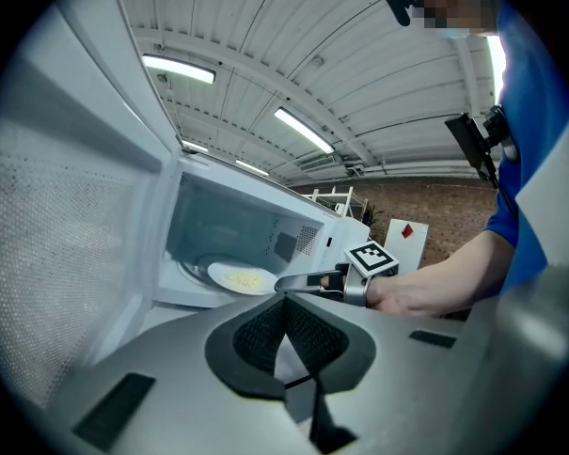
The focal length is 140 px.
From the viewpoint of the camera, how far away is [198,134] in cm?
322.3

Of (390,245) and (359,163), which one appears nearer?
(390,245)

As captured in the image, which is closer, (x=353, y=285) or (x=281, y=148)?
(x=353, y=285)

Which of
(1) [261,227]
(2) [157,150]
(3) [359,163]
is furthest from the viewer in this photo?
(3) [359,163]

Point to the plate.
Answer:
[239,279]

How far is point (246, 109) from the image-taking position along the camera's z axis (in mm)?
2178

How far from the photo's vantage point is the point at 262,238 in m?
0.505

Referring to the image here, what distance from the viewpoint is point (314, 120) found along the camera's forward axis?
2.079 meters

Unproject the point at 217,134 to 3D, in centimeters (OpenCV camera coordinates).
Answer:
(-174.8, -244.4, 312.9)

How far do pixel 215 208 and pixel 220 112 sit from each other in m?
3.267

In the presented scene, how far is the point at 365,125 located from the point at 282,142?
1.899m

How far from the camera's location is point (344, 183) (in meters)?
3.184

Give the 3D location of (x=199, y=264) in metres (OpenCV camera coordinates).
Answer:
(-0.182, 0.081, 0.274)

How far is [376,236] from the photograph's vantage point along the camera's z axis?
7.556 ft

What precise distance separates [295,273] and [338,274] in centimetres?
15.7

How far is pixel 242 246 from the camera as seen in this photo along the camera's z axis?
1.592ft

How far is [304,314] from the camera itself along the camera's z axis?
8.3cm

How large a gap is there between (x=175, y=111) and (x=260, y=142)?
2165mm
